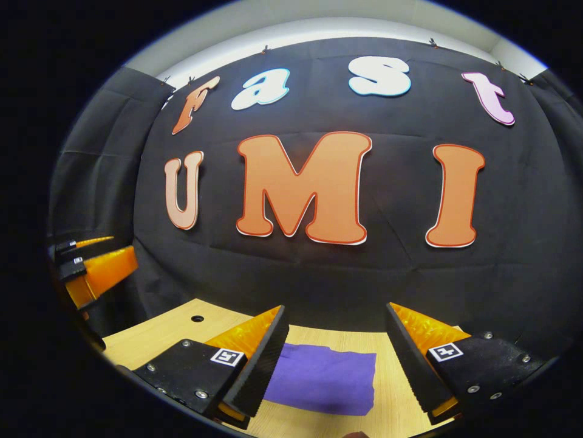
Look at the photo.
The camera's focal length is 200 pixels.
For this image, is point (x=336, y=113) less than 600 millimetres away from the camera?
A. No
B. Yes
B. Yes
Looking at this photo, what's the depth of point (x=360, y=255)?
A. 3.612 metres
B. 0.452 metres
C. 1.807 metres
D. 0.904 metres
B. 0.452 metres
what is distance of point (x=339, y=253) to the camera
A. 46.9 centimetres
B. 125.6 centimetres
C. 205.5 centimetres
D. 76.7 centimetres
A. 46.9 centimetres
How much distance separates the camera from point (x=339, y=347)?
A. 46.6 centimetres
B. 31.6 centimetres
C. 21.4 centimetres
A. 46.6 centimetres
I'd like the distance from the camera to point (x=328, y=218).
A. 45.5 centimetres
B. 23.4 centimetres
A. 45.5 centimetres
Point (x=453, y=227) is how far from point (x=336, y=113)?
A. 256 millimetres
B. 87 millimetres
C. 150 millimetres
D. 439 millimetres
D. 439 millimetres
